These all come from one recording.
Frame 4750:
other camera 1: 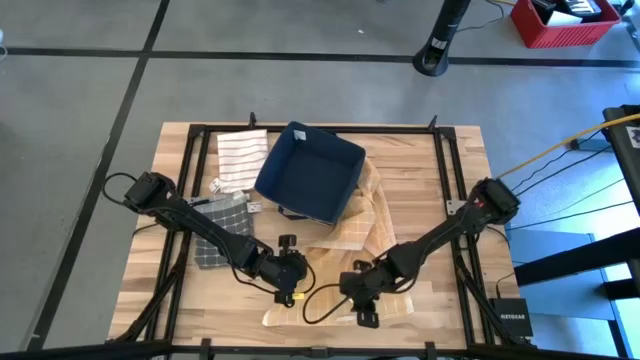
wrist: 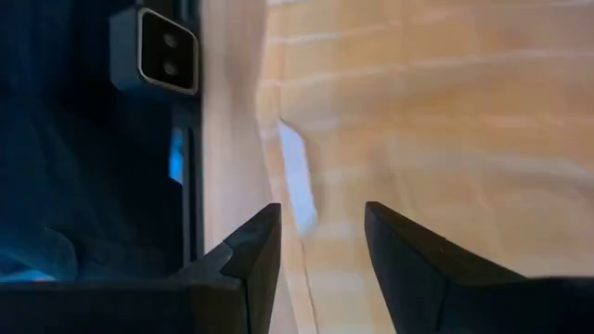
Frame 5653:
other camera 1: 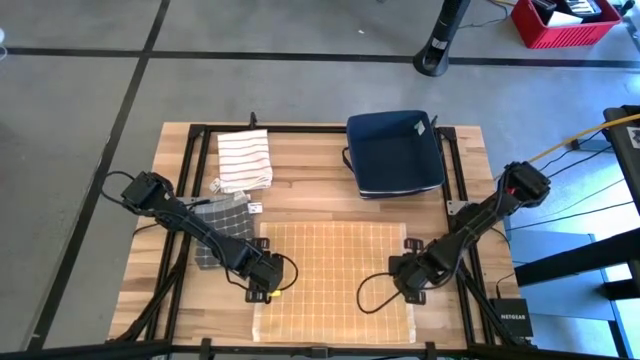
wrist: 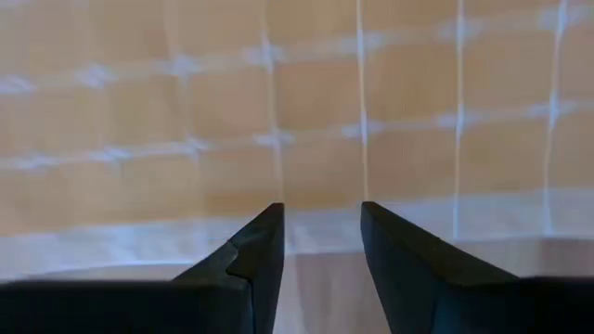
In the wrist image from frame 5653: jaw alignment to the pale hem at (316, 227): Left 2 millimeters, down 13 millimeters.
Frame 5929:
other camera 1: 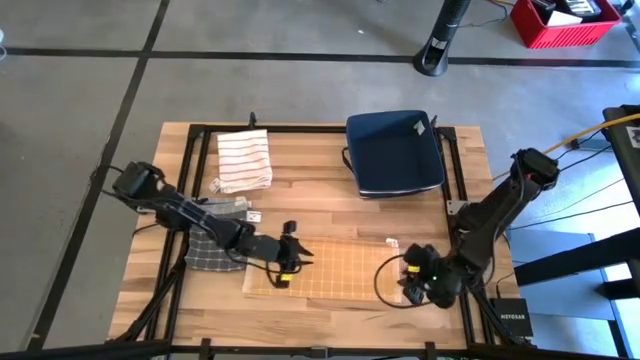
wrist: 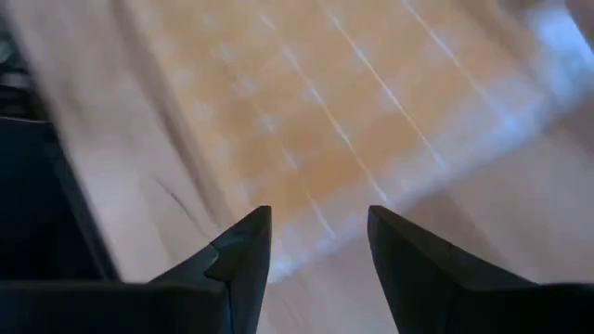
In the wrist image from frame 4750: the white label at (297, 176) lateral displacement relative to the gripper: Left 10 millimeters.
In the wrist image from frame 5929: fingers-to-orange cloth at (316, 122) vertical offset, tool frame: Up 16 millimeters.
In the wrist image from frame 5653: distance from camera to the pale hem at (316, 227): 128 millimeters.
